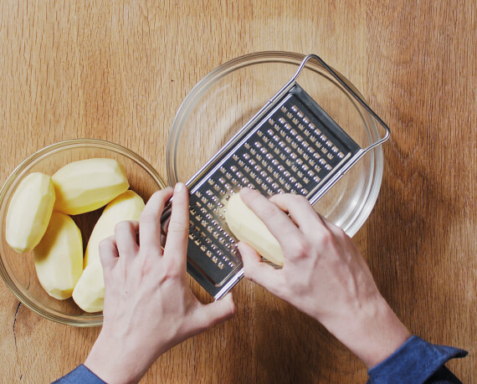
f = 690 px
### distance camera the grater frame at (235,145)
It's about 71.1 centimeters away.

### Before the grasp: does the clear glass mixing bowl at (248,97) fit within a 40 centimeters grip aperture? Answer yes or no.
yes

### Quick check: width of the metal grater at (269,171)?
Best guess: 10.8 centimeters.

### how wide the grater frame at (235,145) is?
Around 10.9 centimeters, I'd say.

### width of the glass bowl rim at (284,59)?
I'd say 23.4 centimeters.

